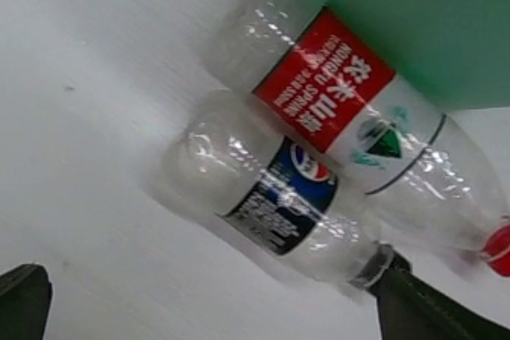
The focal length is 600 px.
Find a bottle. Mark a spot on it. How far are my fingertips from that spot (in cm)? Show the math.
Where the fingertips would meet: at (209, 281), depth ≈ 14.9 cm
Bottle: at (284, 49), depth ≈ 31.0 cm
Ahead = object depth − fingertip depth = 31.0 − 14.9 = 16.1 cm
Right of the fingertips ≈ 3.3 cm
Down from the fingertips ≈ -10.2 cm
Distance = √(ahead² + right² + down²) = √(16.1² + 3.3² + (-10.2)²) = 19.3 cm
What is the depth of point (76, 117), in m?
0.36
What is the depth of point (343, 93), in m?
0.31
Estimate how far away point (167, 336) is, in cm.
37.3
